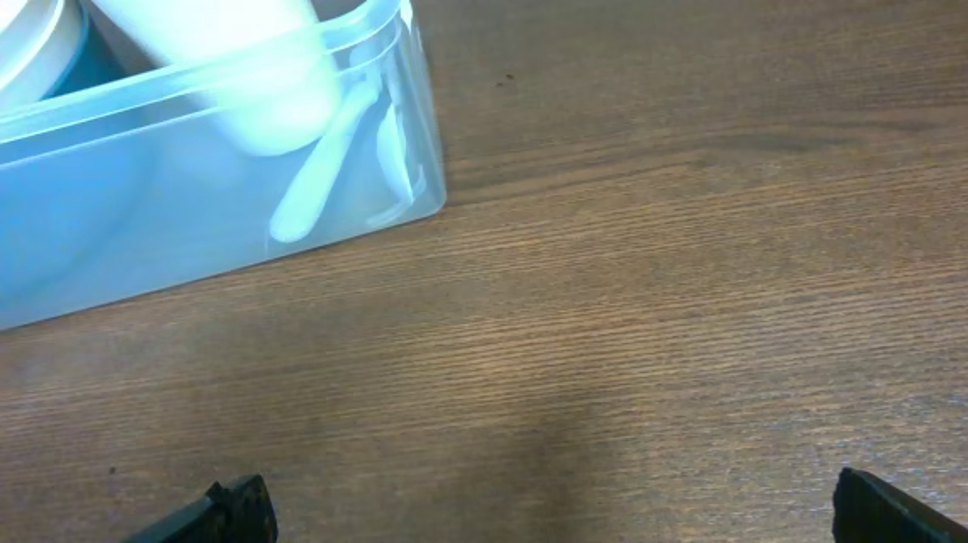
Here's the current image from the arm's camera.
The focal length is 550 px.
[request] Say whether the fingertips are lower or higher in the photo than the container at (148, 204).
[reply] Lower.
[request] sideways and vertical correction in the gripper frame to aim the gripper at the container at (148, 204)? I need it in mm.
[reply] Left by 142 millimeters; up by 22 millimeters.
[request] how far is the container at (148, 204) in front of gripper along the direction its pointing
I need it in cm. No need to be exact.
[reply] 12 centimeters.
